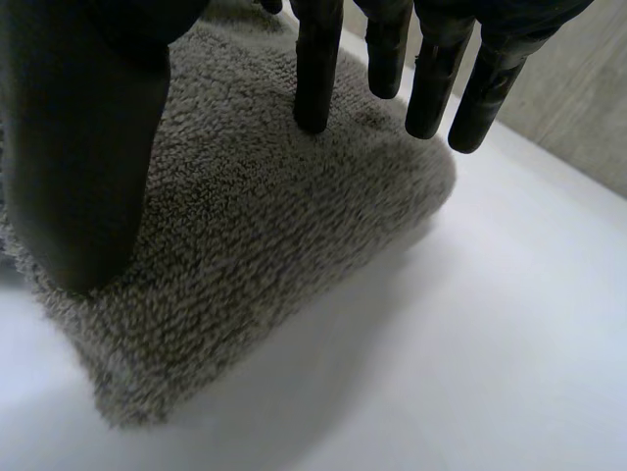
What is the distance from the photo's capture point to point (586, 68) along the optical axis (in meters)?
0.51

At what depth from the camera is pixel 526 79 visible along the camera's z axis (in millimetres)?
557

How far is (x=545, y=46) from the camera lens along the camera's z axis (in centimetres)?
53.2

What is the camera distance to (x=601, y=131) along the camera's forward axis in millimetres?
510

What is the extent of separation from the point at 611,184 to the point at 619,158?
1.38 inches

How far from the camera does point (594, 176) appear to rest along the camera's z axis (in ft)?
1.72

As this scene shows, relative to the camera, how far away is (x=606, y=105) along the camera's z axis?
1.639ft

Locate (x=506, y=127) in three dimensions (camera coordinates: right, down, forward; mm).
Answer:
(292, -156, 571)

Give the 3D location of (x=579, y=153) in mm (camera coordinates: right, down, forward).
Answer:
(375, -109, 531)

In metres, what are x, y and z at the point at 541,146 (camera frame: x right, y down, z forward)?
(0.338, -0.125, 0.559)

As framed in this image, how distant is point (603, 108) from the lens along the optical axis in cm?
50.2

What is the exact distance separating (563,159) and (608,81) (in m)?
0.11

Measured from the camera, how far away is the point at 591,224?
1.417 feet

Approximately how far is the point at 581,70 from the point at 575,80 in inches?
0.55

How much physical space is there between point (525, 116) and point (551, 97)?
0.04 m

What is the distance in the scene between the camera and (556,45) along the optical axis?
52.2cm
